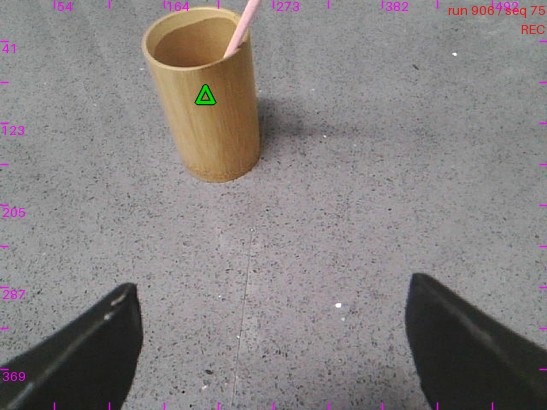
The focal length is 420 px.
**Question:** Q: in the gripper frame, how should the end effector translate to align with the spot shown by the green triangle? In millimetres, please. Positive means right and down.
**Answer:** -53, -31

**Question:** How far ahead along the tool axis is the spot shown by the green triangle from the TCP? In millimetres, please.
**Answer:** 219

